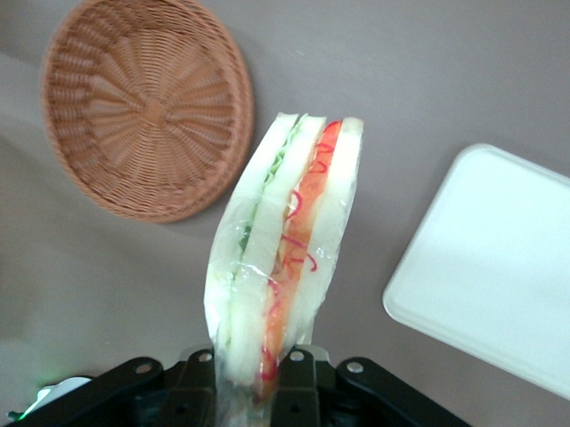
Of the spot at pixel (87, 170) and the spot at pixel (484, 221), the spot at pixel (484, 221) is lower.
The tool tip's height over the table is 33.8cm.
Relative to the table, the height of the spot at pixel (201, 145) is 1.6cm.
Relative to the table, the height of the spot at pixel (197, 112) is 1.7cm.
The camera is 48.2cm above the table.
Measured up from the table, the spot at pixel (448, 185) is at 0.0cm.
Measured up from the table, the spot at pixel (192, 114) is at 1.7cm.
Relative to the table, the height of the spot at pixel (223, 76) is 1.6cm.
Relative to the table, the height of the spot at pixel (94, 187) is 4.8cm.
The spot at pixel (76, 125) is 2.5cm above the table.
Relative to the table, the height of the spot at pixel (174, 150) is 1.6cm.
